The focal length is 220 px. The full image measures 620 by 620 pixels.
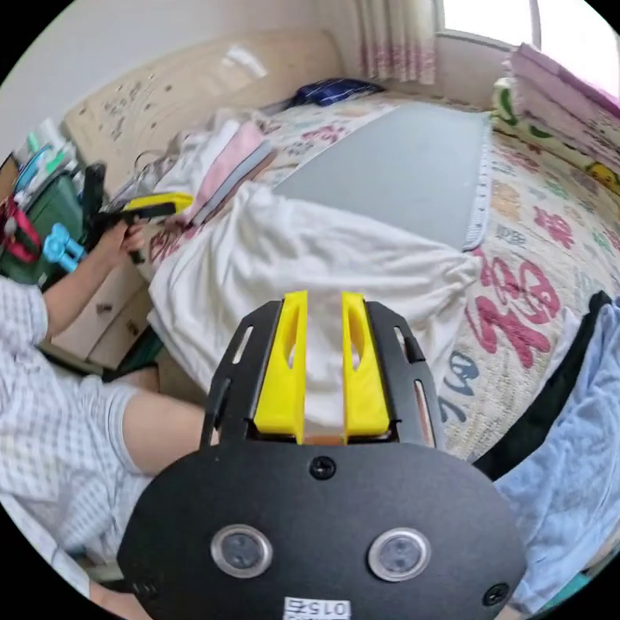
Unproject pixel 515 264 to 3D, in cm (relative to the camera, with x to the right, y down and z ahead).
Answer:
(51.9, -10.9, 39.6)

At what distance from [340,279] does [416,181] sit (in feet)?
1.491

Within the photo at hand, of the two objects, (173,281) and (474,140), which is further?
(474,140)

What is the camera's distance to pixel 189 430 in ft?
1.176

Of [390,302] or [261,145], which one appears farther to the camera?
[261,145]

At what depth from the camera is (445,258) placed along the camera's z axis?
422 millimetres

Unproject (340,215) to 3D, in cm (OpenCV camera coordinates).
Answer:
(7.8, -24.7, 53.5)

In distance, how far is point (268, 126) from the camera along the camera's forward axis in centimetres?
109.5

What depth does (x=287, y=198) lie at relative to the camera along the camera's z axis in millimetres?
626

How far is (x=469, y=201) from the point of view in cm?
50.1

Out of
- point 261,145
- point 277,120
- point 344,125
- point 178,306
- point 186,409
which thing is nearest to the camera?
point 186,409

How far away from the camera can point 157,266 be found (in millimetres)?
645

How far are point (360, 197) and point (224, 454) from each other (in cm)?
65.6

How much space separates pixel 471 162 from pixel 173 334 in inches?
46.09

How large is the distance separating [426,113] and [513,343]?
1527 millimetres

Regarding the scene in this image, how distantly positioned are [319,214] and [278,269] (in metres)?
0.192

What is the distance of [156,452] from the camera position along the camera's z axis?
33.4cm

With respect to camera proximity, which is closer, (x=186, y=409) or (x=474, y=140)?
(x=186, y=409)

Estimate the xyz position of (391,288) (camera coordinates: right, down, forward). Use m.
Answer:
(0.163, -0.041, 0.417)

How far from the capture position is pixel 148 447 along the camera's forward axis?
13.30 inches

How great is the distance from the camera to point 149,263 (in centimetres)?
67.2

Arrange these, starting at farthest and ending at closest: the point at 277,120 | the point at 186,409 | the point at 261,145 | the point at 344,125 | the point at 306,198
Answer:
the point at 277,120 > the point at 344,125 > the point at 261,145 > the point at 306,198 > the point at 186,409

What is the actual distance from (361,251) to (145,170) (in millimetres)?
1244
